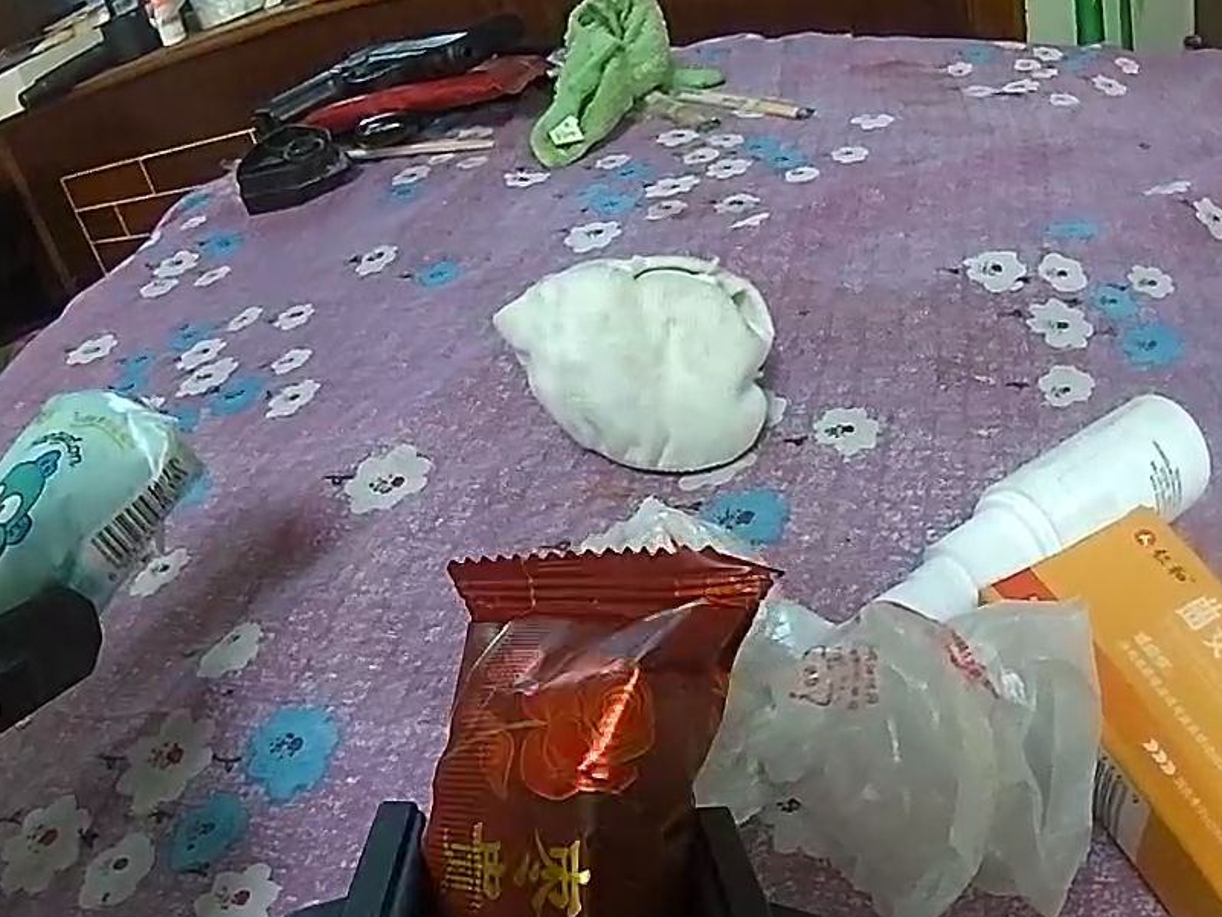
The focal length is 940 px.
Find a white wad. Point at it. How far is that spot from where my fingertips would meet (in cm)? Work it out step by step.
Where the fingertips would meet: pixel (554, 845), depth ≈ 12.9 cm
White wad: pixel (641, 360), depth ≈ 22.6 cm
Forward = object depth - fingertip depth = 22.6 - 12.9 = 9.7 cm
Right of the fingertips ≈ 2.2 cm
Down from the fingertips ≈ -9.2 cm
Straight-line distance = sqrt(forward^2 + right^2 + down^2) = sqrt(9.7^2 + 2.2^2 + (-9.2)^2) = 13.5 cm
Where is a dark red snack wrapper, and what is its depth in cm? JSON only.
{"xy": [572, 833], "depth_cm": 9.9}
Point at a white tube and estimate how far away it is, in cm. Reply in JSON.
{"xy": [1083, 498], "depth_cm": 17.5}
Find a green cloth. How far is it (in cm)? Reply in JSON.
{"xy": [611, 63], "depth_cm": 45.7}
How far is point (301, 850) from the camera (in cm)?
18.3
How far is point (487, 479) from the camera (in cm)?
25.7
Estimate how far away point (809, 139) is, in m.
0.412
